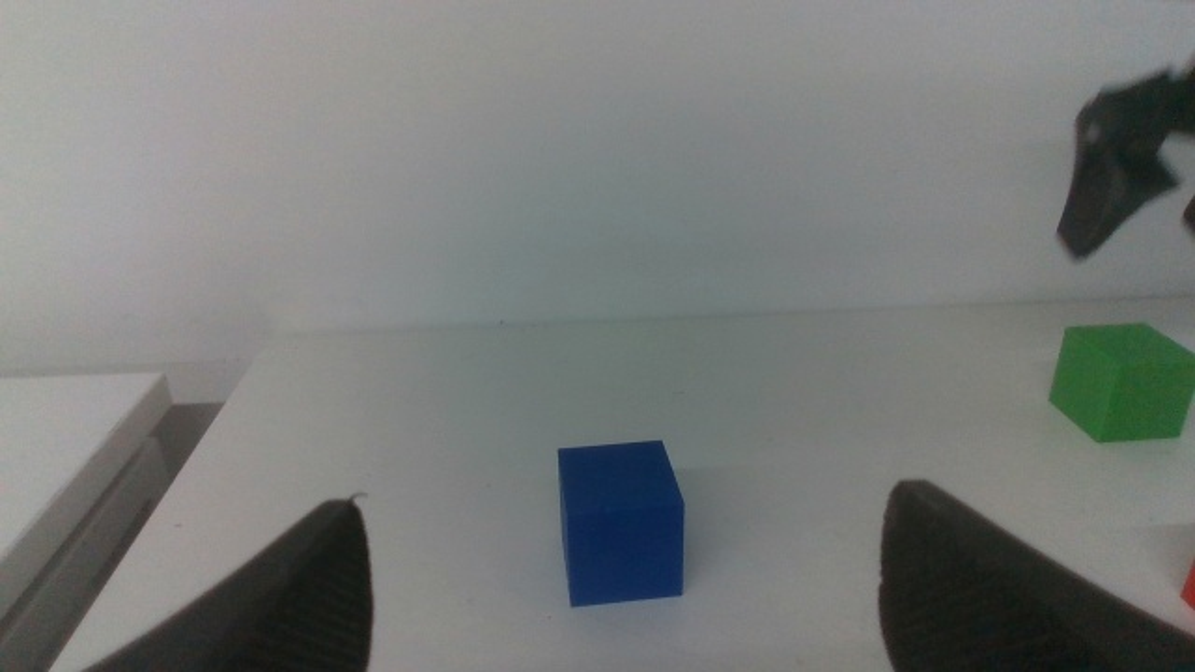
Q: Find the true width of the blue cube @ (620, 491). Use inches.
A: 2.0 inches
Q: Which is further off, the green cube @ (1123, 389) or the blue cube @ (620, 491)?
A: The green cube
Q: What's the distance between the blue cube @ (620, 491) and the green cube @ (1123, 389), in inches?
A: 11.5 inches
